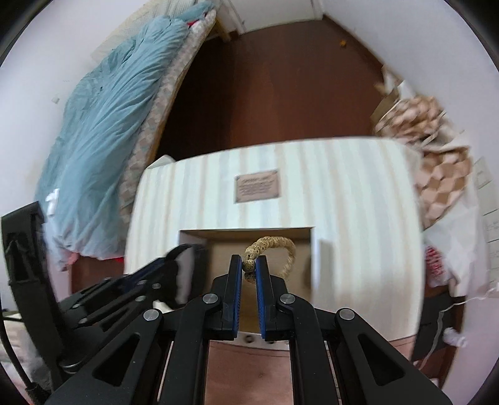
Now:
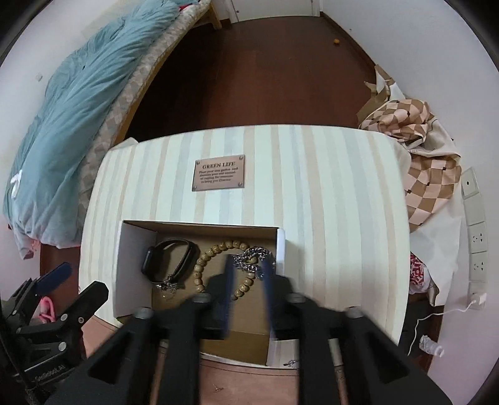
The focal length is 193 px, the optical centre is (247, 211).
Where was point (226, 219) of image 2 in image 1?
[267, 224]
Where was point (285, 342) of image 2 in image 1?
hidden
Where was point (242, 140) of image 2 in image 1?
[274, 156]
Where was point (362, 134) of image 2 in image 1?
[375, 145]
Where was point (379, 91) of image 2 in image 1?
[389, 92]
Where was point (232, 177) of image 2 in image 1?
[269, 189]
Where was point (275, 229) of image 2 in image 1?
[309, 230]
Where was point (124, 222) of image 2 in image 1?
[180, 231]
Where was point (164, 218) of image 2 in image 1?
[212, 227]
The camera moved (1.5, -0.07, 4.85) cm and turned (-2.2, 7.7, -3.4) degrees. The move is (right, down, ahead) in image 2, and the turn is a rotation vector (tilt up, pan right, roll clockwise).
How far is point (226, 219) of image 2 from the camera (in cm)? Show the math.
Match in image 1: (267, 224)
Lens distortion: small
Corrected for the turn = (267, 224) rotated by (2.2, -7.7, 3.4) degrees = (240, 217)
Parallax in x = 240 - 226 = 14 px
Pixels from centre = 240 - 247 = -7 px
Depth = (focal length * move right - pixels from centre * move ahead) / parallax = (193 * 1.5 - (-7) * 4.85) / 14 = (289.5 - (-33.95)) / 14 = 323.45 / 14 = 23.1 cm
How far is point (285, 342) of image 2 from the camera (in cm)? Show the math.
Match in image 1: hidden, so can't triangulate
Estimated depth ~ 18.1 cm
